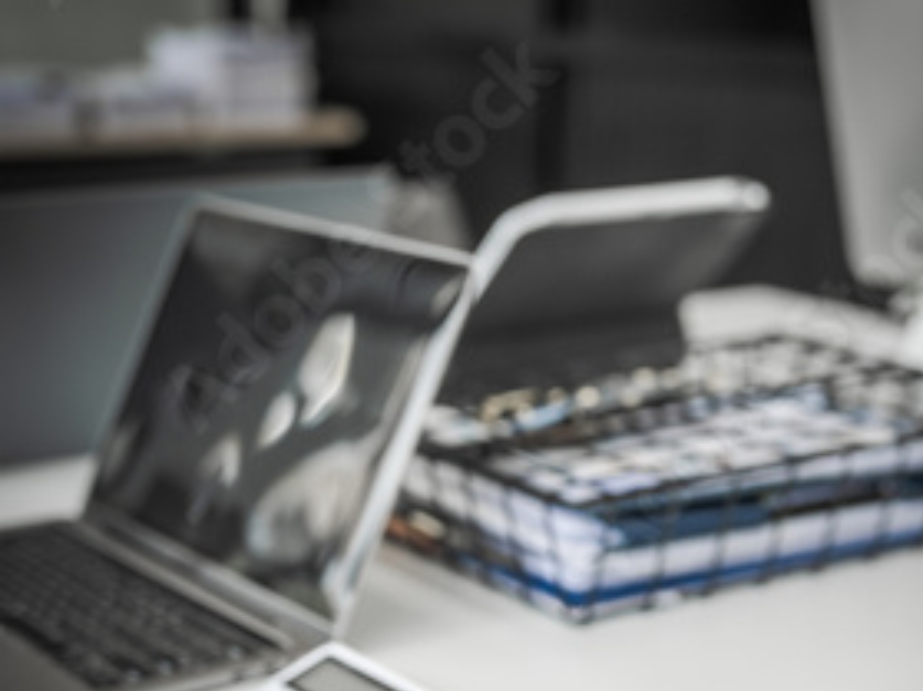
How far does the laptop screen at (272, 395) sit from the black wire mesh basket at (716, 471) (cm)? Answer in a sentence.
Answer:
As the crow flies, the black wire mesh basket at (716, 471) to the laptop screen at (272, 395) is 21 cm.
